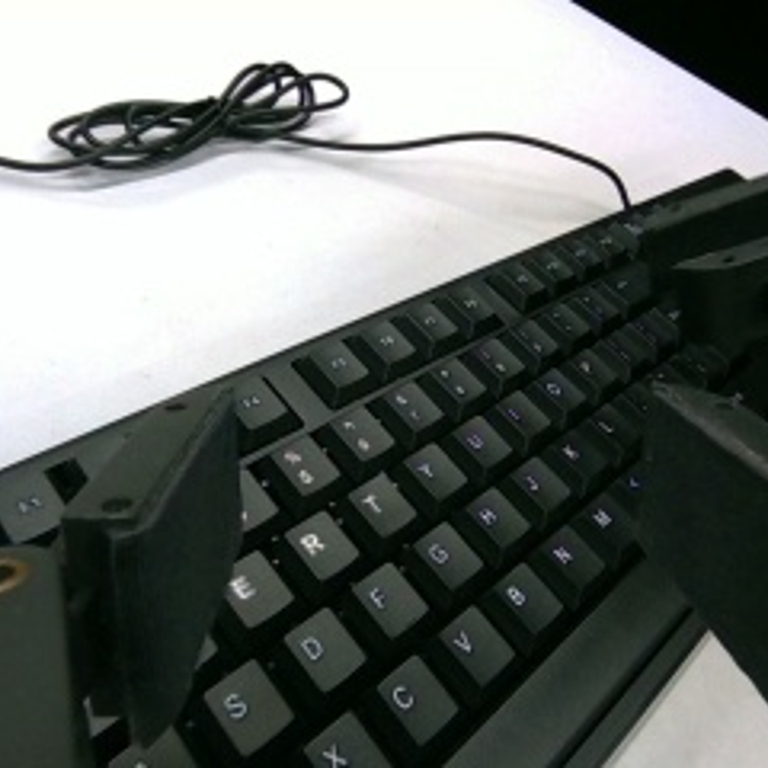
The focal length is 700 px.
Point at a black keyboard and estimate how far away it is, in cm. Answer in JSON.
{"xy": [456, 628], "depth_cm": 15.4}
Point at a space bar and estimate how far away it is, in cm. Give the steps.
Location: (539, 724)
Edges: (548, 661), (604, 714)
Apparent size = √((604 − 548)² + (714 − 661)²) = 77 px
Actual size ≈ 1.6 cm
Depth = focal length × actual size ÷ apparent size = 700 × 1.6 ÷ 77 = 14.5 cm
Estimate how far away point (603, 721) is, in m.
0.155
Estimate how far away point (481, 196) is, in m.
0.322
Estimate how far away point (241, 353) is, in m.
0.219
